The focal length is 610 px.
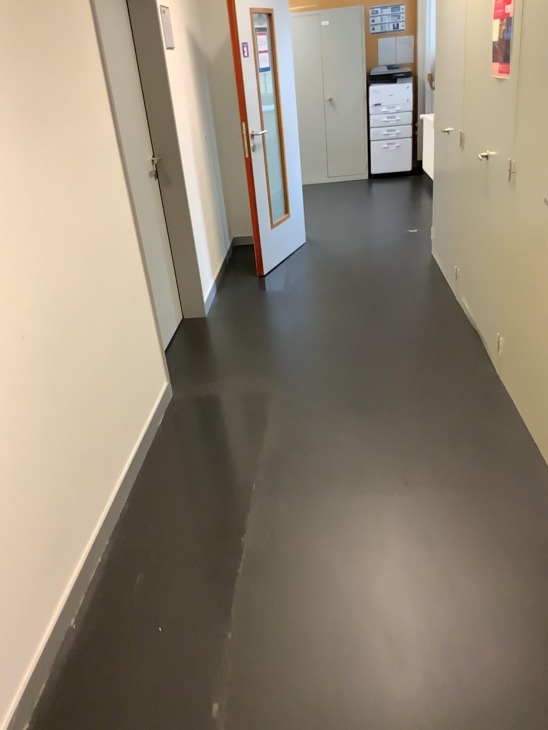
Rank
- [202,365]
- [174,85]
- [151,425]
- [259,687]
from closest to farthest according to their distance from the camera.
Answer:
[259,687] → [151,425] → [202,365] → [174,85]

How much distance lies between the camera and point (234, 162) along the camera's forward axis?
4742 millimetres

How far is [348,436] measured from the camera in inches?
103

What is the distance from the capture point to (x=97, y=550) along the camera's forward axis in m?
2.10

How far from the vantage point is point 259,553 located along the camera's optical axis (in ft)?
6.70

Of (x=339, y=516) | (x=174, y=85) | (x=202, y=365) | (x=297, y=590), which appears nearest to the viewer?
(x=297, y=590)

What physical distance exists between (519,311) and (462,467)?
27.6 inches

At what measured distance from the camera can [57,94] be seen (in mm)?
1959

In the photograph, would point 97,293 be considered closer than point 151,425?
Yes

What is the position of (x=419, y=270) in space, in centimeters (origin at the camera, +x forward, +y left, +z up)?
(438, -106, 62)

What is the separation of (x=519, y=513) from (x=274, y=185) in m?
3.31

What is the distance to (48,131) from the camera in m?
1.88

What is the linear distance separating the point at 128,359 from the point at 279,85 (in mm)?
3033

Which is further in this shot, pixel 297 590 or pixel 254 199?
pixel 254 199

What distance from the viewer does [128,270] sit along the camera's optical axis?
2.61 meters

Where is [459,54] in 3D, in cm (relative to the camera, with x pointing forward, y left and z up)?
(318, -98, 159)

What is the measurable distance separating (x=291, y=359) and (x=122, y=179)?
1.28 meters

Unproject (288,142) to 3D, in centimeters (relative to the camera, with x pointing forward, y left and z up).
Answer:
(481, -12, 170)

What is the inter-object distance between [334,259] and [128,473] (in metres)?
2.83

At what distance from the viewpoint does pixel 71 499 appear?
192cm

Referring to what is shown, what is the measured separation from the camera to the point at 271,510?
2.23 metres

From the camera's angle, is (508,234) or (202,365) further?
(202,365)

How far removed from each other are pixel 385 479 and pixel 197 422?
958 millimetres
